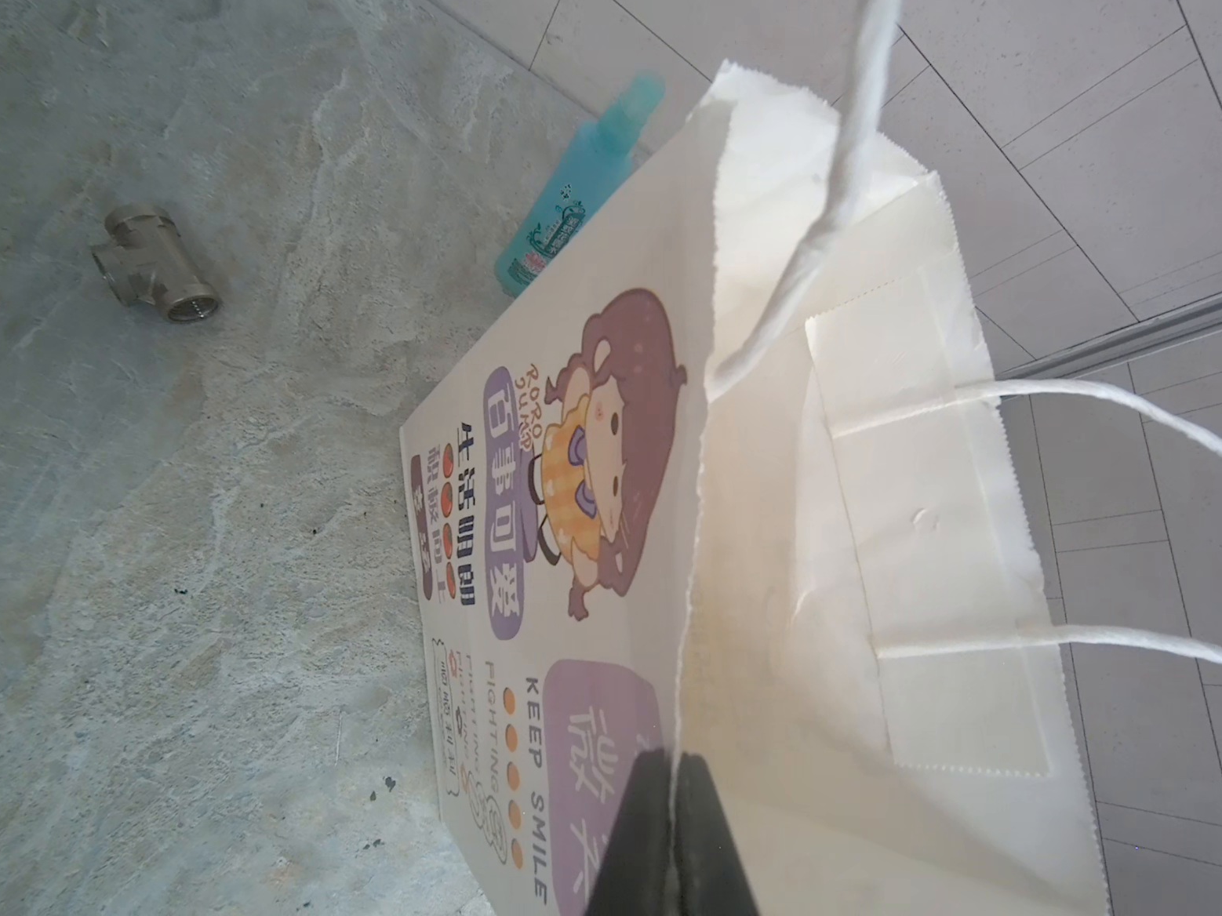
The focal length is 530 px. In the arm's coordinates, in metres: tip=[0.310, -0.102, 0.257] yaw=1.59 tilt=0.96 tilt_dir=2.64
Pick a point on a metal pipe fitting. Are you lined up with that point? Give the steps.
Metal pipe fitting: pixel (143, 263)
Going straight down, the gripper lands at: (387, 700)
Error right in the image ~ -0.137 m
Error up in the image ~ 0.186 m
Image right, in the arm's axes = (cos(yaw), sin(yaw)) = (cos(1.59), sin(1.59)) = (-0.019, 1.000)
Image up, in the arm's axes = (-sin(yaw), cos(yaw)) = (-1.000, -0.019)
Move = error right * image right + error up * image up = -0.137 * (-0.019, 1.000) + 0.186 * (-1.000, -0.019) = (-0.183, -0.141) m
Goal = tip + move = (0.310, -0.102) + (-0.183, -0.141) = (0.127, -0.243) m
Distance to move = sqrt((-0.183)**2 + (-0.141)**2) = 0.231 m
Lined up (within 0.02 m)? 0.231 >= 0.02, so no
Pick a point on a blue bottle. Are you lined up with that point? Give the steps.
Blue bottle: pixel (593, 169)
Going straight down, the gripper lands at: (387, 700)
Error right in the image ~ 0.040 m
Error up in the image ~ 0.253 m
Image right, in the arm's axes = (cos(yaw), sin(yaw)) = (cos(1.59), sin(1.59)) = (-0.019, 1.000)
Image up, in the arm's axes = (-sin(yaw), cos(yaw)) = (-1.000, -0.019)
Move = error right * image right + error up * image up = 0.040 * (-0.019, 1.000) + 0.253 * (-1.000, -0.019) = (-0.254, 0.035) m
Goal = tip + move = (0.310, -0.102) + (-0.254, 0.035) = (0.056, -0.067) m
Distance to move = sqrt((-0.254)**2 + 0.035**2) = 0.256 m
Lined up (within 0.02 m)? 0.256 >= 0.02, so no
